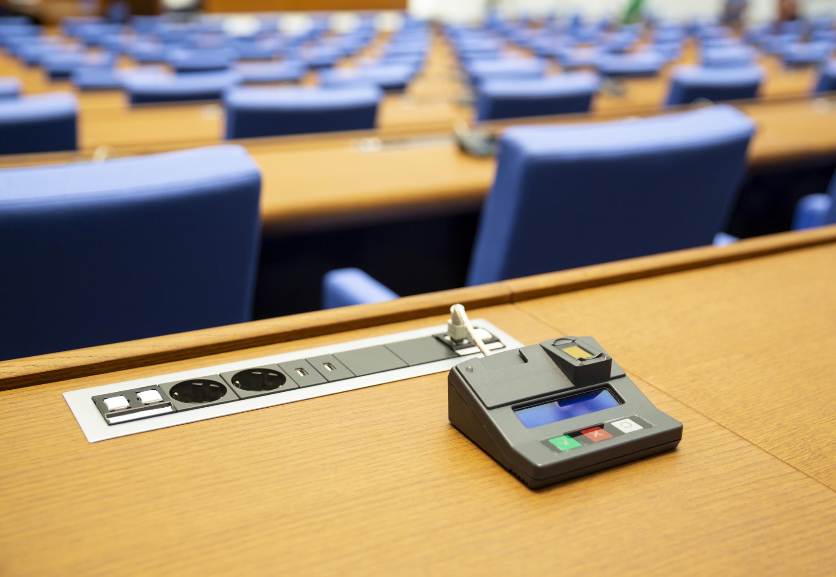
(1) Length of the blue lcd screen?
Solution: 68 mm
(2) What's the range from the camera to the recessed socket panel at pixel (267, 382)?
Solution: 887 mm
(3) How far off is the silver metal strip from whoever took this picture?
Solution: 861 mm
